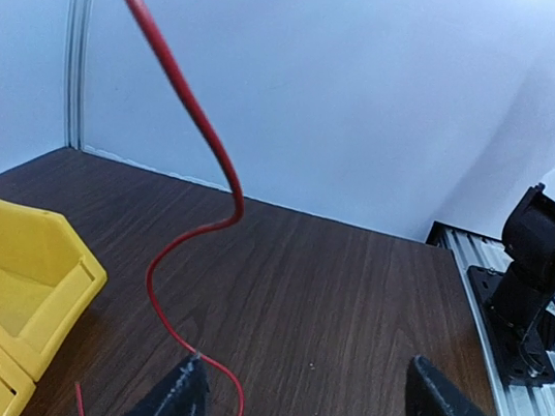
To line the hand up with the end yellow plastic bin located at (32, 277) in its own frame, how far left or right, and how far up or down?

0.257 m left, 0.089 m down.

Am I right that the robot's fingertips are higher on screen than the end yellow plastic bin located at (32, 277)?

No.

